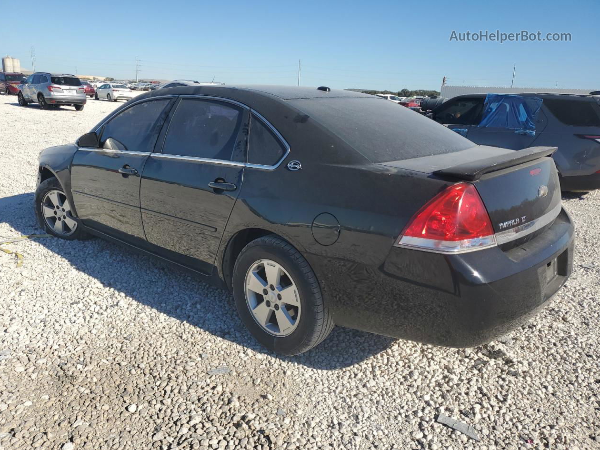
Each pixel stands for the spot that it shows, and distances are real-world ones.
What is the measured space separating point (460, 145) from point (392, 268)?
1.37m

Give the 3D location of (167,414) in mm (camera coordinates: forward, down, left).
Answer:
(2365, 988, 693)

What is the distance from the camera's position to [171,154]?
3.46m

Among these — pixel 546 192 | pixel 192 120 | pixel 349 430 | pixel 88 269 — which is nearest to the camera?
pixel 349 430

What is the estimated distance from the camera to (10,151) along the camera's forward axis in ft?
34.8

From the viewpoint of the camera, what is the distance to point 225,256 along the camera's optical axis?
10.1 feet

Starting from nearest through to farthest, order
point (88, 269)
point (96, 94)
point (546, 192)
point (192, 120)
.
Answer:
point (546, 192)
point (192, 120)
point (88, 269)
point (96, 94)

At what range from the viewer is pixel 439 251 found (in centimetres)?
216

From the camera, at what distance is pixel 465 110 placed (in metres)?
7.80

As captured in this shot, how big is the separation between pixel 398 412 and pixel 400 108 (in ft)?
7.56

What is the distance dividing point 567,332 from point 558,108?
15.5 feet

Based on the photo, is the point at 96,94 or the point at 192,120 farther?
the point at 96,94

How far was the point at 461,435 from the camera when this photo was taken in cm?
226

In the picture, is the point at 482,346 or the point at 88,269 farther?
the point at 88,269

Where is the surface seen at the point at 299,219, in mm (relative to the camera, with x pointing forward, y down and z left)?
(2563, -30, 4)

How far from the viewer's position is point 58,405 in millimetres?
2397

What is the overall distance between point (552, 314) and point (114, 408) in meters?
3.11

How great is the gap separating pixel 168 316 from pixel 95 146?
186 cm

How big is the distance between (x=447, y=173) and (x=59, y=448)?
2255mm

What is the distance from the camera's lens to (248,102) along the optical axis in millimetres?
3087

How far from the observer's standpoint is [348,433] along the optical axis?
226 cm

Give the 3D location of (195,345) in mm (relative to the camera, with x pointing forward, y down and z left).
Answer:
(2998, 798, 689)

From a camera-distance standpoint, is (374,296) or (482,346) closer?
(374,296)
